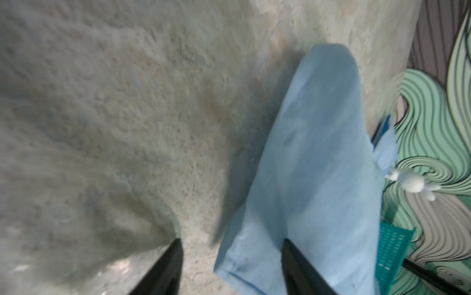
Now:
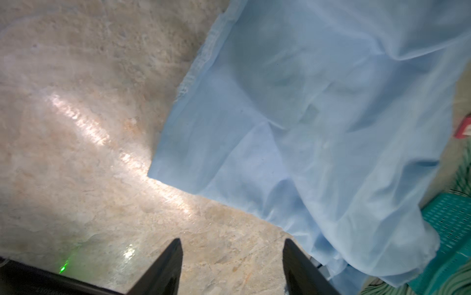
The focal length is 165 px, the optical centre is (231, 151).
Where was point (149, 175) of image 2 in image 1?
out of view
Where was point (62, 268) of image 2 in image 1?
out of view
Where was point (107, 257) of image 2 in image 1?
out of view
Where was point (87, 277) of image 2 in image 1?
out of view
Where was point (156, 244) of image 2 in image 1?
out of view
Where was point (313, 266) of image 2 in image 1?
on the gripper
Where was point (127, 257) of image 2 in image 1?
out of view
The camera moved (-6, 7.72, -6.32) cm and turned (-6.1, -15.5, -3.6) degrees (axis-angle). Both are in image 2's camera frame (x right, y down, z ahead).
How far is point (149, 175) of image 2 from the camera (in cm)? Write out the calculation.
Same point in image 1: out of view, so can't triangulate
Depth by eye ≈ 14.7 cm
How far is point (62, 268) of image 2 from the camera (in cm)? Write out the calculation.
Same point in image 1: out of view, so can't triangulate
Depth by eye ≈ 15.1 cm
